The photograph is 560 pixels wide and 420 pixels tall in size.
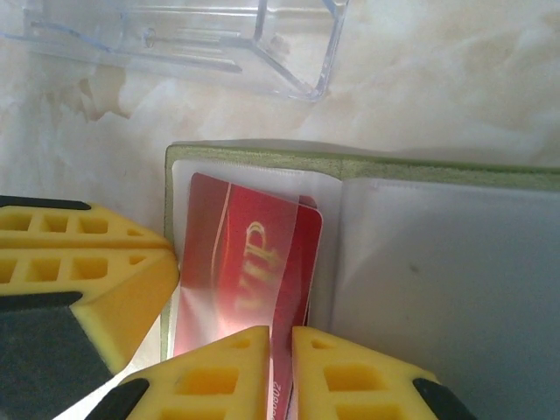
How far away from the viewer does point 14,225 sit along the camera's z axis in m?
0.12

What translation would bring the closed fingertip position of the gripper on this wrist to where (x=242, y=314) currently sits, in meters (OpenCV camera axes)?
(-0.012, -0.003, 0.015)

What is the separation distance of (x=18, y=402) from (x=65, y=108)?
5.52 inches

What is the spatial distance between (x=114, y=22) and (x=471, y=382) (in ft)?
0.60

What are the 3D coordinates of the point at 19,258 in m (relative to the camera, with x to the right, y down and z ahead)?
(-0.076, 0.013, 0.100)

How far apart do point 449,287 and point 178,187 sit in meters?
0.10

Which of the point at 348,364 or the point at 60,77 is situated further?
the point at 60,77

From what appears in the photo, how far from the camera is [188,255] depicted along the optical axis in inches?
4.92

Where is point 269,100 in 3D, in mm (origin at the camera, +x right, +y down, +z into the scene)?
(-3, -35, 106)

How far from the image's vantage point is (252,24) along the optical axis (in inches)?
4.20

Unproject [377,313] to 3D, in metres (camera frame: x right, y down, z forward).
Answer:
(0.025, 0.026, 0.090)

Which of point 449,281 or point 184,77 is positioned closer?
point 449,281

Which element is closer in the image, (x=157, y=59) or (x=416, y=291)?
(x=416, y=291)

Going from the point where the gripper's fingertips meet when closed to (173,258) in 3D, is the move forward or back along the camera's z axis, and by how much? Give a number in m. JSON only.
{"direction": "forward", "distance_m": 0.032}

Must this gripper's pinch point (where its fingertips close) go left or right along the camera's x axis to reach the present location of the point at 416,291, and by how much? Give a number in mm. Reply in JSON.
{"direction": "right", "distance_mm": 33}

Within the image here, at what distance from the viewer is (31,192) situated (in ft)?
0.69

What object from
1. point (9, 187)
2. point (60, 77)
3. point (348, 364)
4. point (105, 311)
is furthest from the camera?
point (9, 187)

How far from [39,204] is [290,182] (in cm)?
9.4

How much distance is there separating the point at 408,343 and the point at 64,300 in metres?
0.09

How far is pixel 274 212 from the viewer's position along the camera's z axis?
0.10 meters

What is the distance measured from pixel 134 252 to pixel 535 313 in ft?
0.37

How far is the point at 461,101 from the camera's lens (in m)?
0.08

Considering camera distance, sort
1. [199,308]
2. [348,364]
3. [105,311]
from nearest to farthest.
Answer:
[348,364]
[105,311]
[199,308]

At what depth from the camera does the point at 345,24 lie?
0.296 feet

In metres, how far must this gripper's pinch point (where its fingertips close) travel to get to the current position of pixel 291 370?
0.01

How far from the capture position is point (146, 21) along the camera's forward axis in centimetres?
13.5

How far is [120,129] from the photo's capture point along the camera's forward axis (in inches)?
5.96
